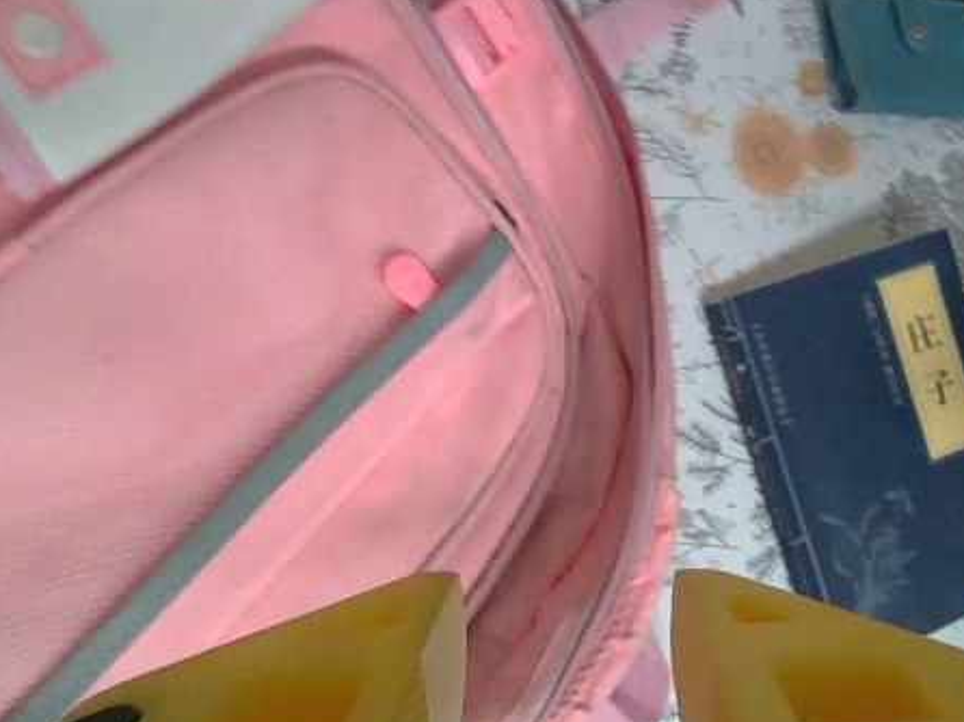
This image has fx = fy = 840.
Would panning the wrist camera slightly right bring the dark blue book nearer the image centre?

yes

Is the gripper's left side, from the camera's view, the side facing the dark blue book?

no

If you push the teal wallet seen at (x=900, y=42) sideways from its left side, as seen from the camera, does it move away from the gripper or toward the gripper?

away from the gripper

